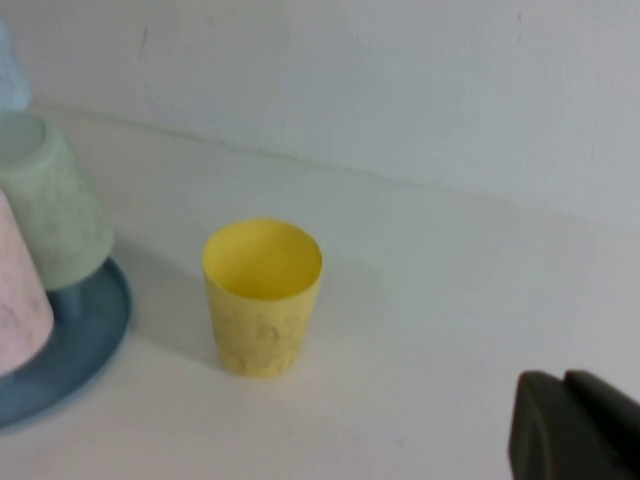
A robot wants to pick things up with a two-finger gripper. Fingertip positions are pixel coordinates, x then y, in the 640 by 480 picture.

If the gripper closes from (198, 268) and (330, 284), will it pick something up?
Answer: Yes

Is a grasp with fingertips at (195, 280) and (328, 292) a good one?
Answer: Yes

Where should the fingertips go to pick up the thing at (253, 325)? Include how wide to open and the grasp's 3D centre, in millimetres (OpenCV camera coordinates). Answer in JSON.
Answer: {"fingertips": [[191, 285], [330, 293]], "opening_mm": 90, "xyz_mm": [-36, 24, 392]}

